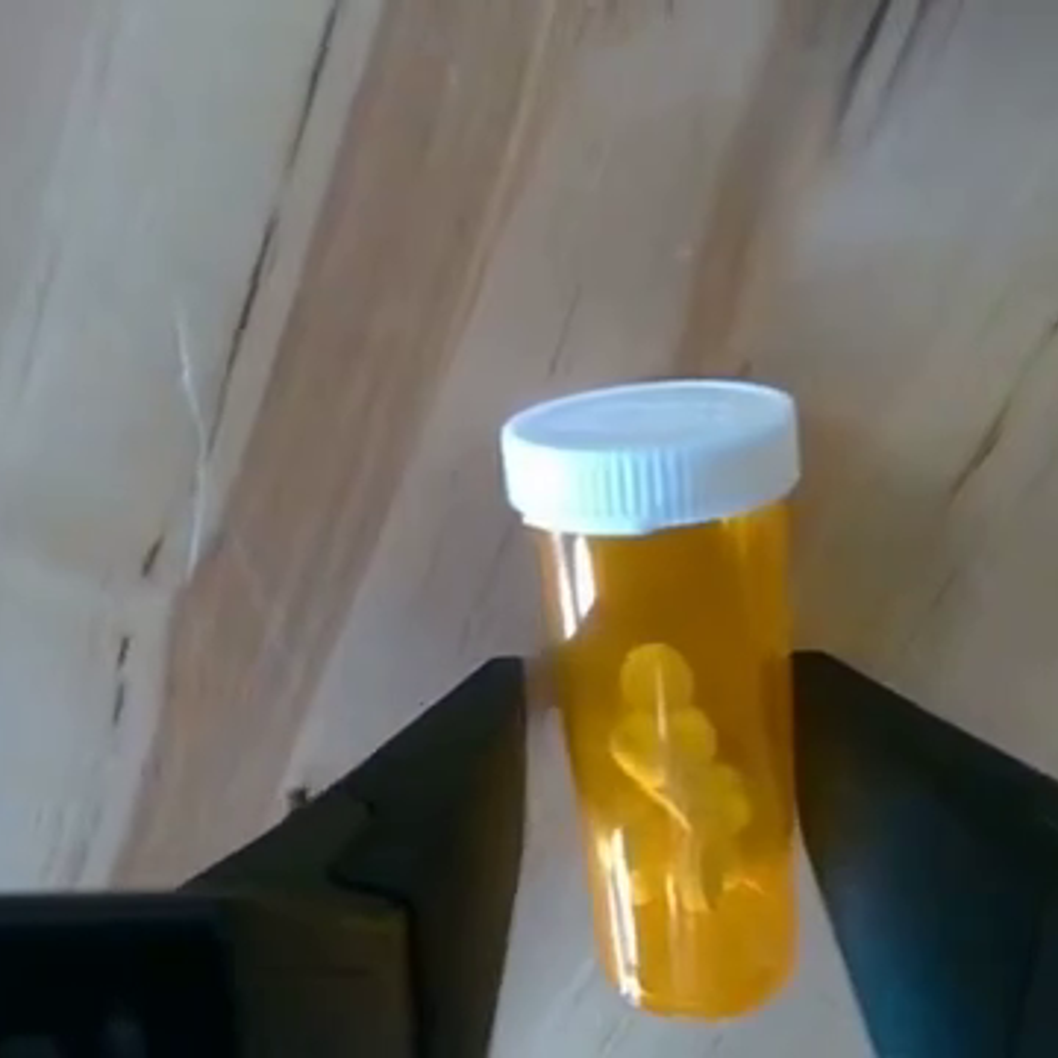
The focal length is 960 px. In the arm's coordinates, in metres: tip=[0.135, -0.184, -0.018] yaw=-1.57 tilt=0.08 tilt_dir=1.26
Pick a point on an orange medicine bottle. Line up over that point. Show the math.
Orange medicine bottle: pixel (665, 721)
Going straight down, the gripper lands at: (673, 691)
Gap right in the image ≈ -0.001 m
Gap up in the image ≈ 0.007 m (measured in the arm's xy plane; from this camera angle, the point appears below the landing spot)
Image right, in the arm's axes = (cos(yaw), sin(yaw)) = (cos(-1.57), sin(-1.57)) = (0.001, -1.000)
Image up, in the arm's axes = (-sin(yaw), cos(yaw)) = (1.000, 0.001)
Move = gap right · image right + gap up · image up = -0.001 · (0.001, -1.000) + 0.007 · (1.000, 0.001) = (0.007, 0.001) m
Target = tip + move = (0.135, -0.184) + (0.007, 0.001) = (0.142, -0.183) m
Distance to move = √(0.007² + 0.001²) = 0.007 m
Lined up before moving (within 0.02 m)? 0.007 < 0.02, so yes
